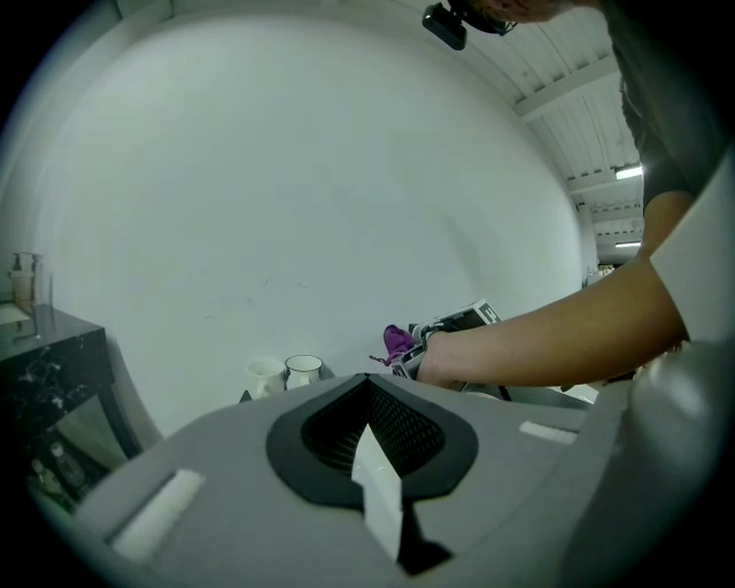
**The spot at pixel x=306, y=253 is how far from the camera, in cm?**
36.8

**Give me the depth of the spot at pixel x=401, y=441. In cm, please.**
6.9

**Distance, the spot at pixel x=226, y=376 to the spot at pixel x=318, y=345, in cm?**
23.2

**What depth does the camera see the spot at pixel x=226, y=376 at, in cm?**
30.8

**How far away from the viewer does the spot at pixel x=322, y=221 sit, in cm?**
37.7

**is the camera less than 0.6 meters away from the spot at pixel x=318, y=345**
yes

